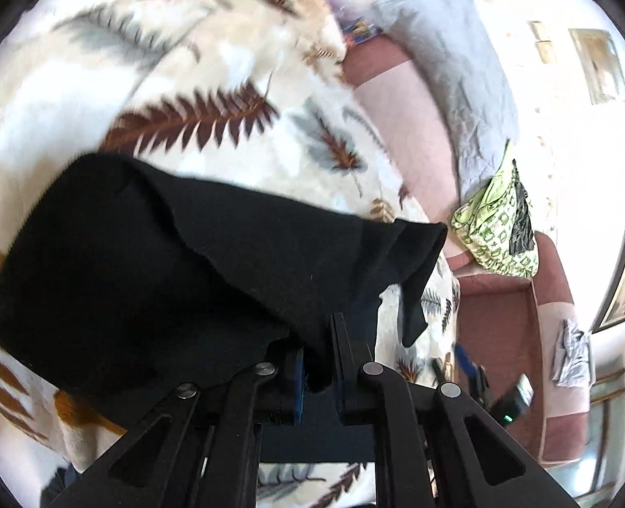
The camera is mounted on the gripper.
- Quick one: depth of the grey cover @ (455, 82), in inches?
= 16.9
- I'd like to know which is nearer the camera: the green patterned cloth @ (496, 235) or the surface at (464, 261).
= green patterned cloth @ (496, 235)
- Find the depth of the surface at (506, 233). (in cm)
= 60.5
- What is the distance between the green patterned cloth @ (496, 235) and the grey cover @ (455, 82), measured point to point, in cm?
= 44.2
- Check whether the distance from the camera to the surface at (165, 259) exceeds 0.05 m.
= Yes.
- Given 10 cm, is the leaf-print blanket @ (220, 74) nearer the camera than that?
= No.
